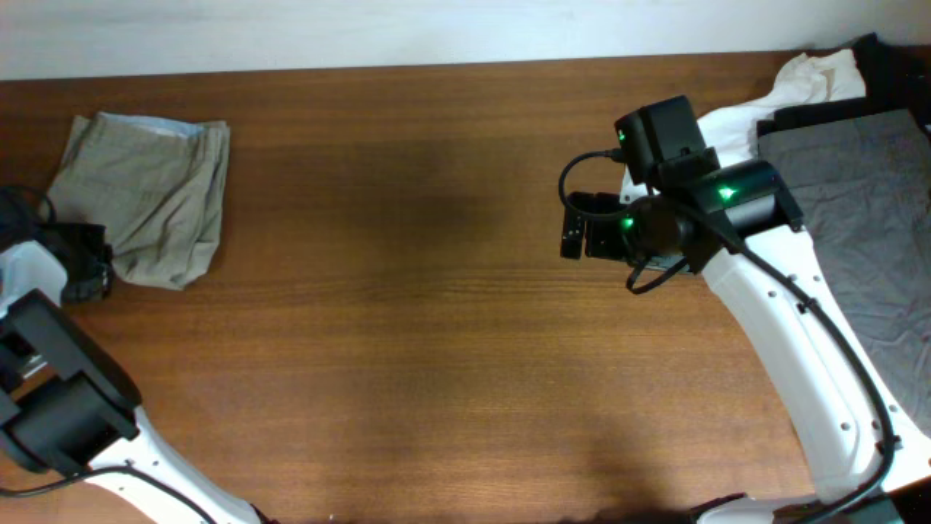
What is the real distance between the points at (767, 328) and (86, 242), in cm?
82.0
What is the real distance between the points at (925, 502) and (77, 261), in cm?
87.5
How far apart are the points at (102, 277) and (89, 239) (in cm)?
5.2
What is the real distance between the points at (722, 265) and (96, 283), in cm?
78.0
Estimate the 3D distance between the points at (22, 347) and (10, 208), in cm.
28.1
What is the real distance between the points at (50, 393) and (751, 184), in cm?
56.5
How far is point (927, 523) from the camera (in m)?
0.444
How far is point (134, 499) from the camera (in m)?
0.584
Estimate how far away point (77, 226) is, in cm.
86.8
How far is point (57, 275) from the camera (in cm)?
67.8
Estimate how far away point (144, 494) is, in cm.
58.6
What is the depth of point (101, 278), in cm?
87.5
